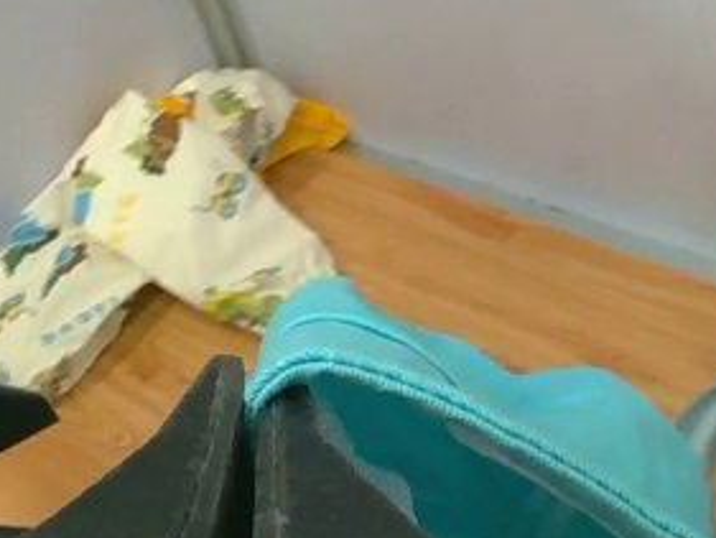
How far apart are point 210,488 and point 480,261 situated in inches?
27.90

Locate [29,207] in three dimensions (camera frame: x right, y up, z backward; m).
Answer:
(-0.284, 0.053, -0.839)

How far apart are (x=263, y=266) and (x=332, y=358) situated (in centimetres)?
66.9

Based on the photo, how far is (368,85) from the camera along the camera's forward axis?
2.900 feet

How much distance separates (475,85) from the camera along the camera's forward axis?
2.601 feet

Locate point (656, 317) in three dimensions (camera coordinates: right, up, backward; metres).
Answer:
(0.210, -0.034, -0.715)

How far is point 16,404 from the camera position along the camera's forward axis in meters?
0.36

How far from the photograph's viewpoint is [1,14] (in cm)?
78.0

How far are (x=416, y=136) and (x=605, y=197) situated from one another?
0.610ft

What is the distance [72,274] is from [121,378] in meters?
0.09

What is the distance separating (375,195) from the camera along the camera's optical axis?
878mm

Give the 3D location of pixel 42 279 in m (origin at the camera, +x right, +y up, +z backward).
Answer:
(-0.260, -0.008, -0.801)

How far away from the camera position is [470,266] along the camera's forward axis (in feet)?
2.60

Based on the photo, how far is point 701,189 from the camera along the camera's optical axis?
2.344 ft

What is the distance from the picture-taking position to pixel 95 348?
31.30 inches

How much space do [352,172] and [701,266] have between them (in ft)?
1.05

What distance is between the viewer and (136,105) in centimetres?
83.9
